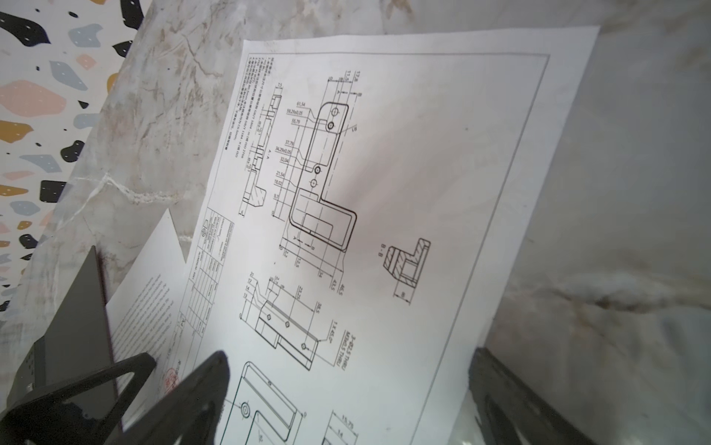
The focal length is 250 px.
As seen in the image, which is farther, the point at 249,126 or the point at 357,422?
the point at 249,126

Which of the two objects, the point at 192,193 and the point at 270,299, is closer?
the point at 270,299

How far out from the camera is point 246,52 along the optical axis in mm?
190

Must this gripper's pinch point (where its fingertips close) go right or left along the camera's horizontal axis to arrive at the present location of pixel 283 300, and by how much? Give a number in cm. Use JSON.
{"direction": "left", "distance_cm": 3.9}

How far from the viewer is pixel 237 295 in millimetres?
171

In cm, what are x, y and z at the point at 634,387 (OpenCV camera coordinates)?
(8.6, 4.7, 7.5)

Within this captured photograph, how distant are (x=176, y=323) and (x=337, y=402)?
0.525ft

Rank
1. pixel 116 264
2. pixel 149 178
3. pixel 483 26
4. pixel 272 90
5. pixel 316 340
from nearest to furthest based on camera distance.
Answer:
pixel 483 26
pixel 316 340
pixel 272 90
pixel 149 178
pixel 116 264

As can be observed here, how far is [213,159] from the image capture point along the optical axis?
200 millimetres

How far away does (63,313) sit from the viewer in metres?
0.35

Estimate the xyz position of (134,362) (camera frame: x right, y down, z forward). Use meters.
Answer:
(-0.178, 0.110, 0.206)

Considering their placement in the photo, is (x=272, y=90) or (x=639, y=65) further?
(x=272, y=90)

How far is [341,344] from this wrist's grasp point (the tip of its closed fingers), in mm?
34

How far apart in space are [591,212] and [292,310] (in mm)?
140

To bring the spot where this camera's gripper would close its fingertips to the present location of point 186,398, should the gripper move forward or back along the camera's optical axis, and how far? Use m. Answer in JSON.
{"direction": "back", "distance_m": 0.024}

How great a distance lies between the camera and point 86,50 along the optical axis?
12.92 inches

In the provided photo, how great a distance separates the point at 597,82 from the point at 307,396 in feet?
0.59

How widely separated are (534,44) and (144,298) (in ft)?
1.09

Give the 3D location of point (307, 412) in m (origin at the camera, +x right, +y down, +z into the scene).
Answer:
(-0.023, 0.097, 0.134)

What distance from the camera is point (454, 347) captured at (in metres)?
0.10

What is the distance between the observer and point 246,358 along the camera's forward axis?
0.16 m

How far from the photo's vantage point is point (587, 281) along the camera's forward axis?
83mm

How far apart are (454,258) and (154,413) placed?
0.352ft

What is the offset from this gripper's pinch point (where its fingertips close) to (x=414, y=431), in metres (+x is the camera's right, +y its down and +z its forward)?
(0.028, 0.033, 0.011)

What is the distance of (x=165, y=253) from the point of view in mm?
226

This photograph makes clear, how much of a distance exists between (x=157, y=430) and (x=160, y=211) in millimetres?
229

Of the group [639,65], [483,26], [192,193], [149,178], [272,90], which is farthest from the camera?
[149,178]
